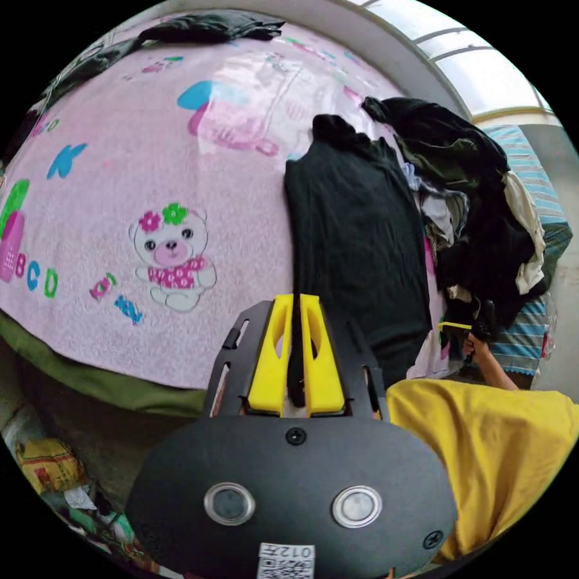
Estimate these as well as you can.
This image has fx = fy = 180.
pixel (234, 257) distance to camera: 26.2 centimetres.
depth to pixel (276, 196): 29.1 centimetres.
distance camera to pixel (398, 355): 43.4 centimetres.
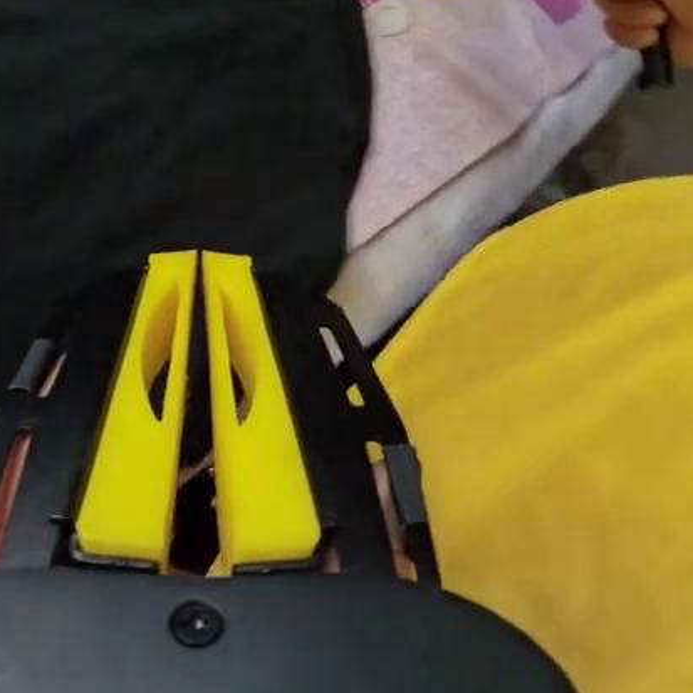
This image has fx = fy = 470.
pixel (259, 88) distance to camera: 25.9 centimetres.
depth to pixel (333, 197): 29.5 centimetres.
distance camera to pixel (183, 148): 23.5 centimetres.
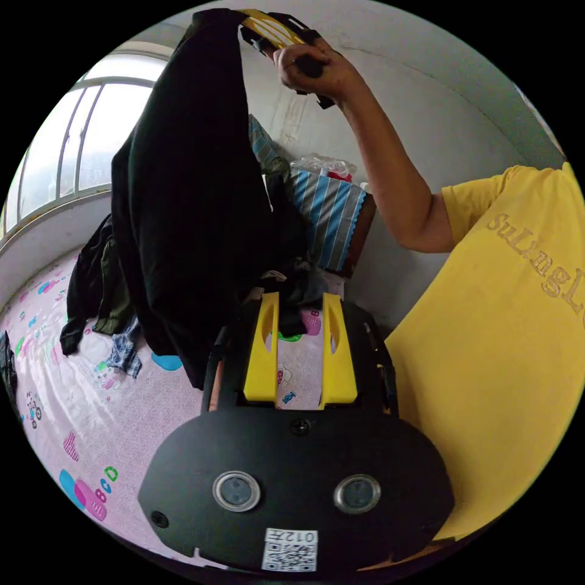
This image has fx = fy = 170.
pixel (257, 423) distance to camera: 4.7 centimetres.
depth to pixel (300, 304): 88.8 centimetres.
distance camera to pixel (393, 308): 208.1 centimetres.
